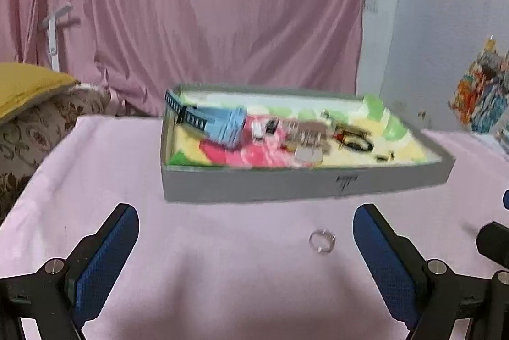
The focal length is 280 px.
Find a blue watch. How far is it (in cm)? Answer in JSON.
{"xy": [222, 125], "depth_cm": 30.0}
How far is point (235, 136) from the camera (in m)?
0.30
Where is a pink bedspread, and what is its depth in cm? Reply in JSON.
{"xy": [224, 316], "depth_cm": 14.2}
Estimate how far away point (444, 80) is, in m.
1.00
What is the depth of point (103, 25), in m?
1.11
